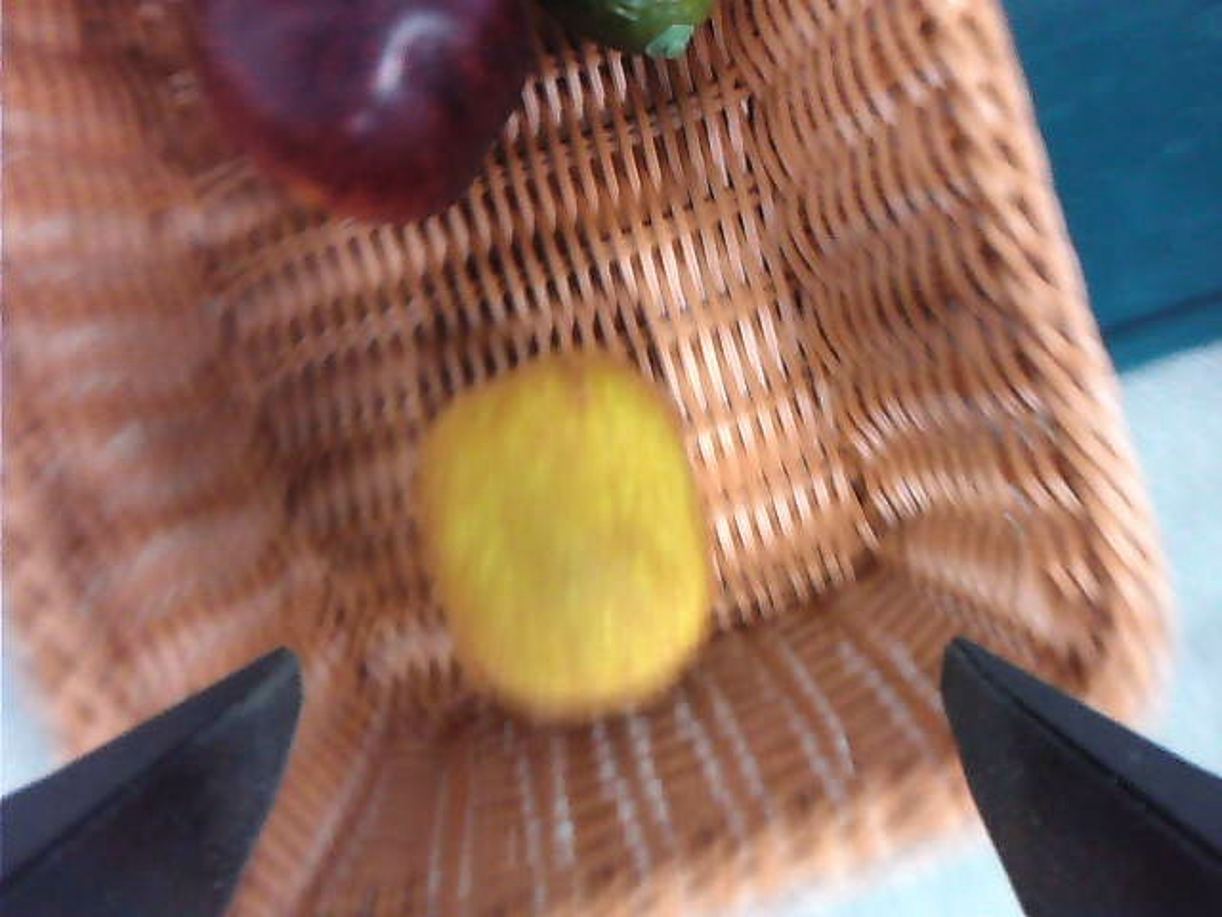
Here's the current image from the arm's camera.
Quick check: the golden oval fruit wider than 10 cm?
No
